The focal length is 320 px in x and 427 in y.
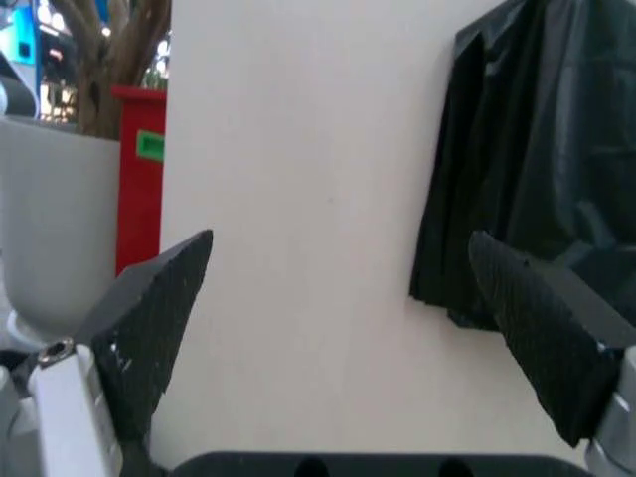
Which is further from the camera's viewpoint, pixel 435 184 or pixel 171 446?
pixel 171 446

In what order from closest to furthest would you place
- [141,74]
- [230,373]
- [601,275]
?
[601,275]
[230,373]
[141,74]

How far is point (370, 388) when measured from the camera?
0.548 meters

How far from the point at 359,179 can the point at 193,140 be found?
0.875 feet

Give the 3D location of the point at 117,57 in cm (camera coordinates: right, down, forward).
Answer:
(-51.7, -35.6, 82.8)

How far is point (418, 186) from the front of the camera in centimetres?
50.1

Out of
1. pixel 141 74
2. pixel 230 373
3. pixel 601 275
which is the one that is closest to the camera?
pixel 601 275

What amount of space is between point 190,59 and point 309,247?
287 millimetres

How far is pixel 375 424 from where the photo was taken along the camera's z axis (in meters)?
0.557

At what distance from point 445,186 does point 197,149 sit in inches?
15.04

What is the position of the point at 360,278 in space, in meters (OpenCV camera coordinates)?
(0.070, 0.046, 0.525)

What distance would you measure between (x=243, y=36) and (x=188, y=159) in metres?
0.167

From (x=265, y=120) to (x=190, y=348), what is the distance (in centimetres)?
31.7

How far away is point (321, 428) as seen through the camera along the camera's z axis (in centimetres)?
56.3

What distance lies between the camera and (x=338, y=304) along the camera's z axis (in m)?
0.533

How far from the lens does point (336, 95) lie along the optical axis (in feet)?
1.610

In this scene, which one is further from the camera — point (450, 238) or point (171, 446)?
point (171, 446)

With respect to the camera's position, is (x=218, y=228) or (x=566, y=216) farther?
(x=218, y=228)

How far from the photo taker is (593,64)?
0.411m

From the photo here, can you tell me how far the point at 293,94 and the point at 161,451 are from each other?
52.8cm

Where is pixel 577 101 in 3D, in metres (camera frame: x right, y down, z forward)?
(0.339, -0.135, 0.418)

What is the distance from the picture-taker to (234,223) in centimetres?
52.5

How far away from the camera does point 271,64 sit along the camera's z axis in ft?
1.606
